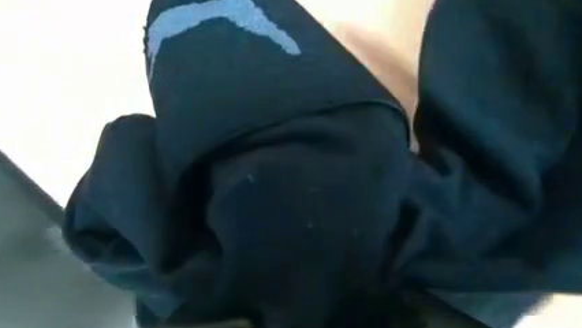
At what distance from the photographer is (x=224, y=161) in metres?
0.111

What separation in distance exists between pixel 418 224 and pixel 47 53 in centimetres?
22.9

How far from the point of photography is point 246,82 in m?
0.116

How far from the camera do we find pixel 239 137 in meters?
0.111

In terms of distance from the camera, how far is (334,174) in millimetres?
106

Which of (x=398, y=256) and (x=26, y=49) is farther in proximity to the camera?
(x=26, y=49)

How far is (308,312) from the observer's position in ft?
0.311

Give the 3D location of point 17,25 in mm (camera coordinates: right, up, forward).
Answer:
(-157, 79, 245)

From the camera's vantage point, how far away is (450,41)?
0.129 metres

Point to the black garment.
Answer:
(298, 291)

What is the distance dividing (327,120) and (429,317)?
0.057 meters

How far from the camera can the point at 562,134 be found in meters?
0.129

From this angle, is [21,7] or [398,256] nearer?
[398,256]

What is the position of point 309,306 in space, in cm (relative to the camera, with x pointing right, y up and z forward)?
(0.4, -3.1, 9.5)

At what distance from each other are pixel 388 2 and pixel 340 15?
0.018 metres

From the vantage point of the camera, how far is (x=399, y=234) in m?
0.114

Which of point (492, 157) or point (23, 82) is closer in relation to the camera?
point (492, 157)

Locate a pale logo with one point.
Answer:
(211, 11)
